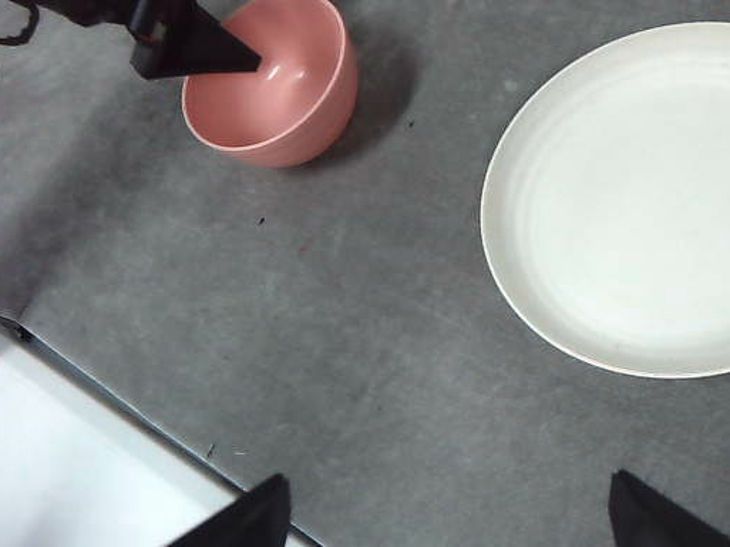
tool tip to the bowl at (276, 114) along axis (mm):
409
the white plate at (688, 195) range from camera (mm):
352
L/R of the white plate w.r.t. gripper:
right
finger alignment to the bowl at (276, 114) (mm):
129 to the left, 55 up
